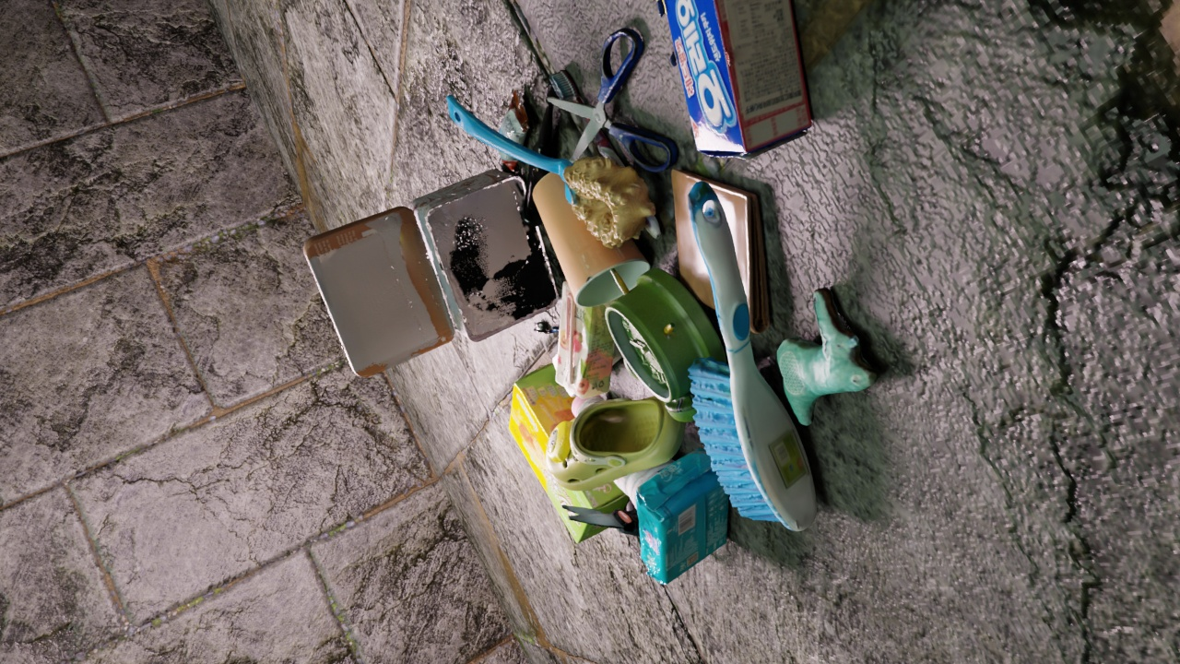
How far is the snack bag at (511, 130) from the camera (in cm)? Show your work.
Edge pixels: (523, 98), (502, 164)
Physical size across the line of sight ≈ 7.5 cm
Size in pixels = √((523 − 502)² + (164 − 98)²) = 69 px
Focal length ≈ 850 px
Depth = focal length × physical size / size in pixels = 850 × 7.5 / 69 = 92.4 cm
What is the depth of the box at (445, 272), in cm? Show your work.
Edge pixels: (328, 313), (540, 235)
Physical size across the line of sight ≈ 26.8 cm
Size in pixels = √((540 − 328)² + (313 − 235)²) = 226 px
Depth = focal length × physical size / size in pixels = 850 × 26.8 / 226 = 100.8 cm
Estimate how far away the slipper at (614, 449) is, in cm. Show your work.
Edge pixels: (549, 472), (684, 424)
Physical size across the line of sight ≈ 15.1 cm
Size in pixels = √((684 − 549)² + (472 − 424)²) = 143 px
Depth = focal length × physical size / size in pixels = 850 × 15.1 / 143 = 89.8 cm
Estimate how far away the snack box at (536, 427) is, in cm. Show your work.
Edge pixels: (515, 382), (602, 531)
Physical size across the line of sight ≈ 23.8 cm
Size in pixels = √((602 − 515)² + (531 − 382)²) = 173 px
Depth = focal length × physical size / size in pixels = 850 × 23.8 / 173 = 116.9 cm
